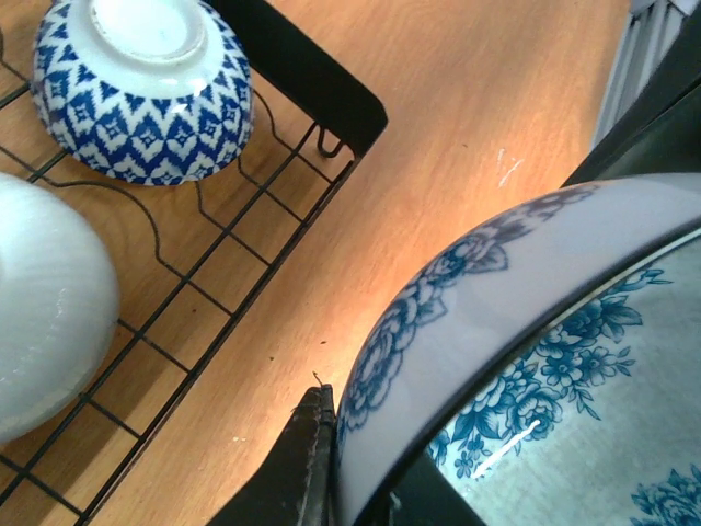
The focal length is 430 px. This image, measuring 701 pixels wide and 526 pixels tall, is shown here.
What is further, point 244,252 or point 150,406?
point 244,252

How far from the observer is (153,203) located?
9.93 inches

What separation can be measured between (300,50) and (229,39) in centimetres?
4.3

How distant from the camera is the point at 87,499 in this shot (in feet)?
0.67

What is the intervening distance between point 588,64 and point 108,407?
554 mm

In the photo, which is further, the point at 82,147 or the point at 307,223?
the point at 307,223

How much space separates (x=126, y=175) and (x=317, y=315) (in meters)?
0.14

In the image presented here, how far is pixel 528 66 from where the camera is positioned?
0.43 metres

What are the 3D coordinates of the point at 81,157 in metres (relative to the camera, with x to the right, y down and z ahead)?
(-0.137, -0.053, 0.219)

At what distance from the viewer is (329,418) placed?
0.08m

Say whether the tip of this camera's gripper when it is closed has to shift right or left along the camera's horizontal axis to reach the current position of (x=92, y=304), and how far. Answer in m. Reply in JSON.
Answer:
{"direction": "left", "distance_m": 0.106}

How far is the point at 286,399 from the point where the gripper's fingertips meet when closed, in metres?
0.17

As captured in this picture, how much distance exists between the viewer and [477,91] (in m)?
0.39

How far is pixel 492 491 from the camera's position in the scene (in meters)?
0.12

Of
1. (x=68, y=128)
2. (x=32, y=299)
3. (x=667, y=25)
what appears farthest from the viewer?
(x=667, y=25)

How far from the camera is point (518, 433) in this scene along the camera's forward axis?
0.377 ft

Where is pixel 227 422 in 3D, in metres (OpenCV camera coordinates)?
(-0.066, 0.090, 0.237)

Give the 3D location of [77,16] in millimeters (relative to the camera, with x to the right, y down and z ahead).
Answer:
(-124, -111, 195)

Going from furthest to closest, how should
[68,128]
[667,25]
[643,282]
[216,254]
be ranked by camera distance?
[667,25], [216,254], [68,128], [643,282]

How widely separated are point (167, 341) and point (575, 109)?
0.44 meters

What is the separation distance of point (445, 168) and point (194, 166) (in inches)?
7.98

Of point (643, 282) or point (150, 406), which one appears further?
point (150, 406)

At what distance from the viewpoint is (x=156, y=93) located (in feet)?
0.66

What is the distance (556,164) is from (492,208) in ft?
0.34

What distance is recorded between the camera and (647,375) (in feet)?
0.36

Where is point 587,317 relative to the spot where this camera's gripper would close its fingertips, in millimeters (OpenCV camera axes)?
(59, -20, 10)

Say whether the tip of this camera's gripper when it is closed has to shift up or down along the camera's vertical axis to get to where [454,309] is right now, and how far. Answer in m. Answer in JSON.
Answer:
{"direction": "up", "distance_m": 0.027}
